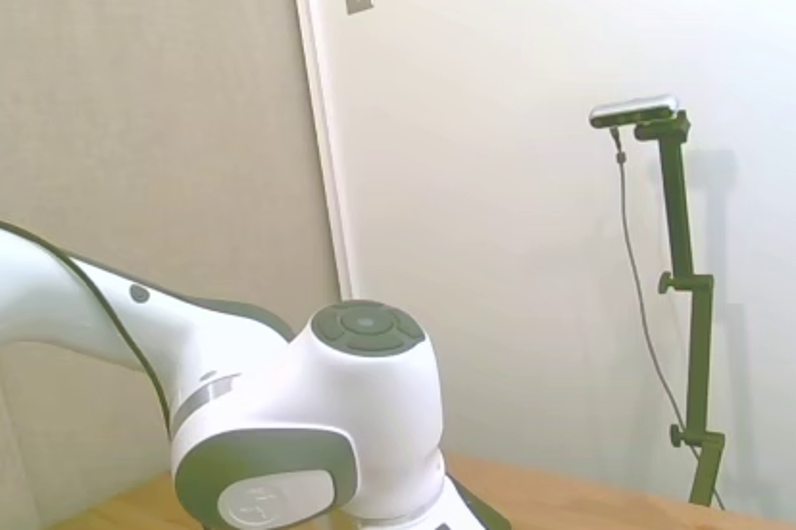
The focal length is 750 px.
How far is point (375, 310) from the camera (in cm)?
47.5
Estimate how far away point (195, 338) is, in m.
0.52
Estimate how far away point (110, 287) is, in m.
0.49
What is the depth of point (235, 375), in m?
0.47
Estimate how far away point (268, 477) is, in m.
0.44
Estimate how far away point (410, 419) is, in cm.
46.4
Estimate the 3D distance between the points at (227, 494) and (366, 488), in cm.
9.2
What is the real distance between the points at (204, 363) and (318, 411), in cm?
9.7
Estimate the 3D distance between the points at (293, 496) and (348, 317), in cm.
11.2
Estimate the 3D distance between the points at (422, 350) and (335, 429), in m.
0.07
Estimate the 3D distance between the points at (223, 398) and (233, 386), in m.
0.01
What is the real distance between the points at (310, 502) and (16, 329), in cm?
20.5
